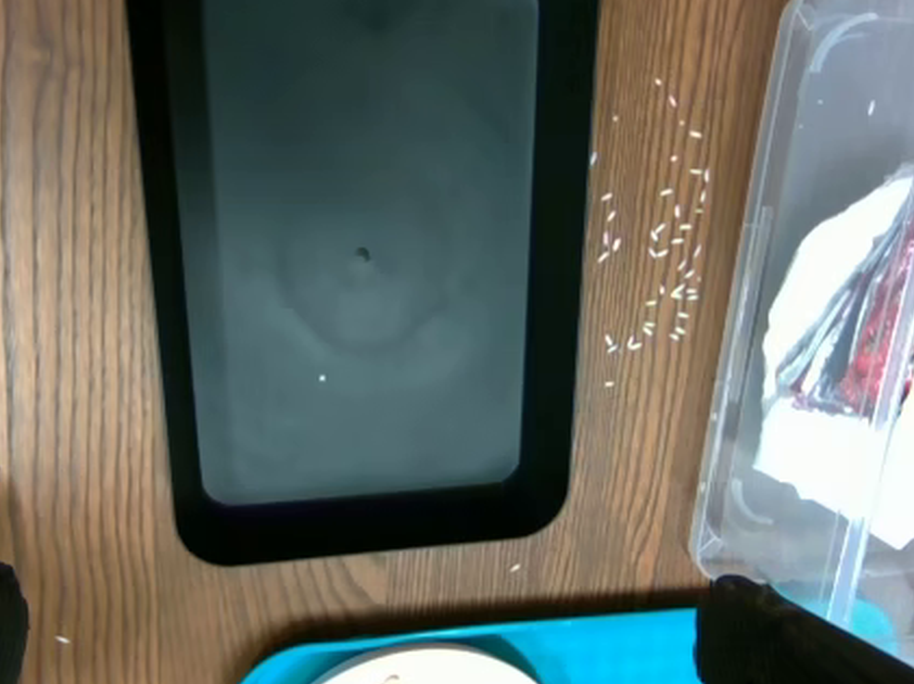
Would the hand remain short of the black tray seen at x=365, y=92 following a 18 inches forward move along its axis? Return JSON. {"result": false}
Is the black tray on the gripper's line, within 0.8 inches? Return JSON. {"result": false}
